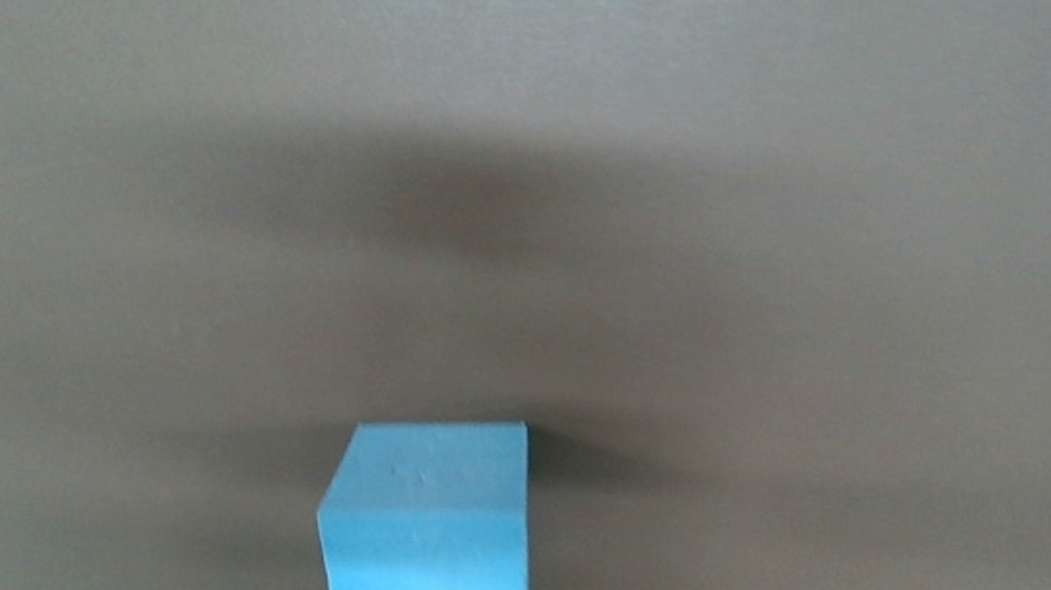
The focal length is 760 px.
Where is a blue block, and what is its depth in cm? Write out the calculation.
Position in the image: (424, 506)
Edges: (322, 550), (526, 550)
Span in pixels = 526 - 322 = 204 px
Actual span ~ 6.0 cm
Depth = focal length * actual span / span in pixels = 760 * 6.0 / 204 = 22.4 cm
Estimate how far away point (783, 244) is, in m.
0.249
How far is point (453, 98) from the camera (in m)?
0.234
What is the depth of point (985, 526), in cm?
28.8
